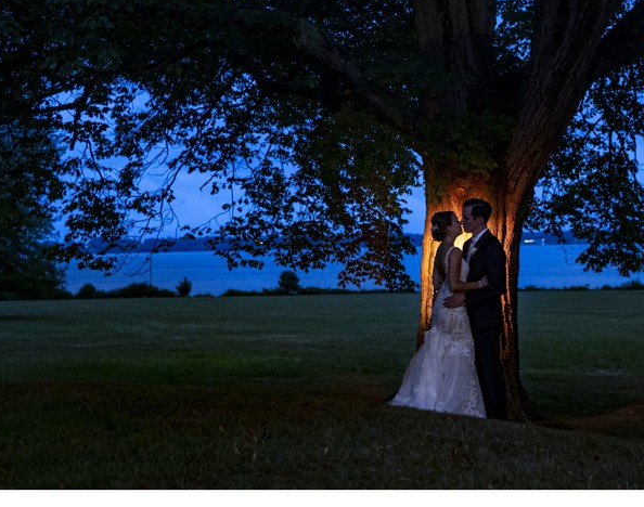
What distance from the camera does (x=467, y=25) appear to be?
16385mm

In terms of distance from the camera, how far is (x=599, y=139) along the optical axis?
2116 centimetres

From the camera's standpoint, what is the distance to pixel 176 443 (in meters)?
10.9

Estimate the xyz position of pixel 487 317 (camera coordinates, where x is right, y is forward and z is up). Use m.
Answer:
(2.22, 13.58, -0.87)

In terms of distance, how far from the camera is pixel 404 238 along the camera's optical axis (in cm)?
1823

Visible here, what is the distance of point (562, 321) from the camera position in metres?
45.6

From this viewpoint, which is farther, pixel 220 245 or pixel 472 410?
pixel 220 245

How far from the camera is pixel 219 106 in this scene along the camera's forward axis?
20.5 metres

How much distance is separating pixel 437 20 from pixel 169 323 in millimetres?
30091

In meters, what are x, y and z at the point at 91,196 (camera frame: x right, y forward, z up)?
(-4.42, 19.99, 1.11)

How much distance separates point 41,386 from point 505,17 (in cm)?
1162

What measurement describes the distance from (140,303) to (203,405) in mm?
50597

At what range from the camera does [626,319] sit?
46770 mm

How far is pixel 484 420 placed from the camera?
12413 millimetres

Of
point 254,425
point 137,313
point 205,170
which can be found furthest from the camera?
point 137,313

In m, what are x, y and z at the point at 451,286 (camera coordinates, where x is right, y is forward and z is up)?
(1.70, 13.25, -0.43)

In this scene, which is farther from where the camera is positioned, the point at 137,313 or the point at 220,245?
the point at 137,313

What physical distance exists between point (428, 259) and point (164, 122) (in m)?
7.13

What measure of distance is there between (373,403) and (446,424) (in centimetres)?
345

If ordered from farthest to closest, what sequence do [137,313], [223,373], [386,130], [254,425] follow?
[137,313] > [223,373] > [386,130] > [254,425]

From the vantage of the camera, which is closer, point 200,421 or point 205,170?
point 200,421

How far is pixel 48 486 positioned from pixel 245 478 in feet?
5.70

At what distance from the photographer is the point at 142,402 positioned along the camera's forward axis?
1370 centimetres
